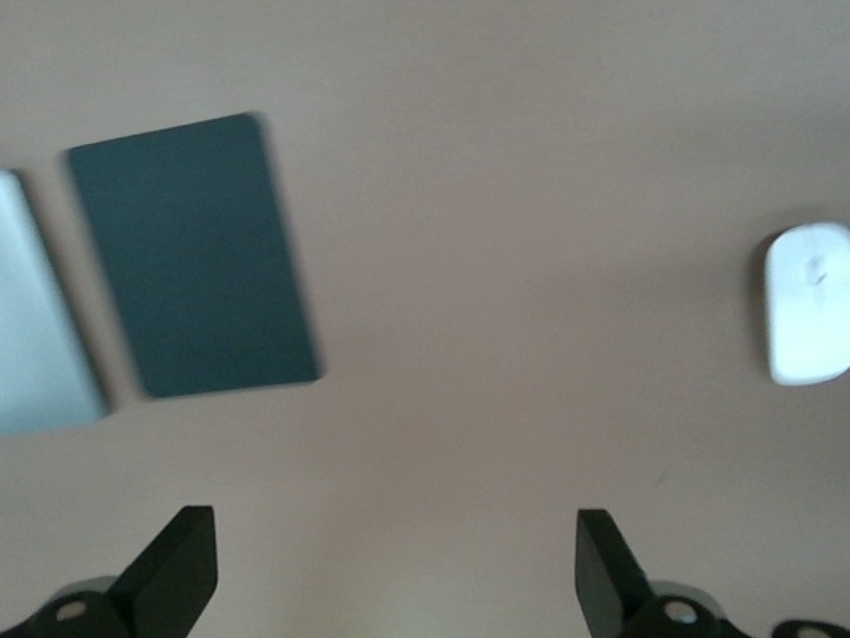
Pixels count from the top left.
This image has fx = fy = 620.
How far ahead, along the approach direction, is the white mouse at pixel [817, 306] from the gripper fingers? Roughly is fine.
25 cm
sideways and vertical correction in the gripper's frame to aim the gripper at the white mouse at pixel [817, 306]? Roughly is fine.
right 27 cm; up 4 cm
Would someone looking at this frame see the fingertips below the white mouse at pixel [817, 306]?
yes
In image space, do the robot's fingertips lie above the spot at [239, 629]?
yes
